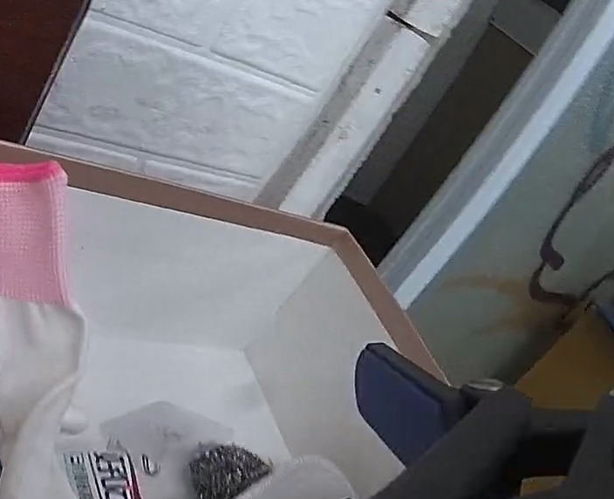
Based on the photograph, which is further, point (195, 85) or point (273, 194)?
point (273, 194)

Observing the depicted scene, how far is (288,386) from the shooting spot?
0.40 m

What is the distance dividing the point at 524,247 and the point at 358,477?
438 mm

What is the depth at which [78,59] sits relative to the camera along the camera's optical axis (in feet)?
1.04

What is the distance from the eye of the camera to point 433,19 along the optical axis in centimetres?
40.2

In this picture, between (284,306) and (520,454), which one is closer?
(520,454)

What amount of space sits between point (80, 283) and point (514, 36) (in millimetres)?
1777

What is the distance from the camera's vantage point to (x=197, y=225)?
0.33 m

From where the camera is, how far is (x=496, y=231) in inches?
25.17

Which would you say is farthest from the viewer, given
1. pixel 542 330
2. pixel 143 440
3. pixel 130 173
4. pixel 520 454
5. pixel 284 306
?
pixel 542 330

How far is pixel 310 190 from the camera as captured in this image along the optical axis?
458 millimetres

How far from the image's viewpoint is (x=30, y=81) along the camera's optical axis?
0.840ft

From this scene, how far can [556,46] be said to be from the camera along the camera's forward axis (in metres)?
0.49

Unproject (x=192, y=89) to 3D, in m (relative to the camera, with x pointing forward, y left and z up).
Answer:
(0.368, 0.066, 0.094)

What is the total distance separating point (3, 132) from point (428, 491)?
0.840 ft

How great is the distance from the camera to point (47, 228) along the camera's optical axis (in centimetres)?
22.0

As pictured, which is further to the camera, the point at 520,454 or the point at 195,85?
the point at 195,85

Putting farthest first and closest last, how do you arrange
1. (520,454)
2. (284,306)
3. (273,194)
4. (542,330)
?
1. (542,330)
2. (273,194)
3. (284,306)
4. (520,454)

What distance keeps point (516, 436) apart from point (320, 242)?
299 mm

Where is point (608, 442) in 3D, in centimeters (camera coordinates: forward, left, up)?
(8.5, -4.5, -2.8)

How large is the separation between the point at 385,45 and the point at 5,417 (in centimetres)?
31.2

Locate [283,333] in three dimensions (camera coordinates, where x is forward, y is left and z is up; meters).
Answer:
(0.414, 0.014, -0.054)
